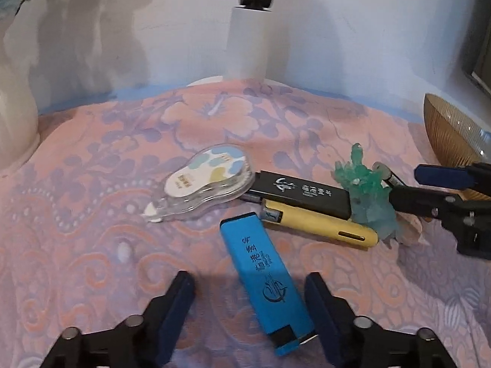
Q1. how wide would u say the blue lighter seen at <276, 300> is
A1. 0.024 m

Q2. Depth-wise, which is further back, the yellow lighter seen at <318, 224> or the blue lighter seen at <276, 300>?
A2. the yellow lighter

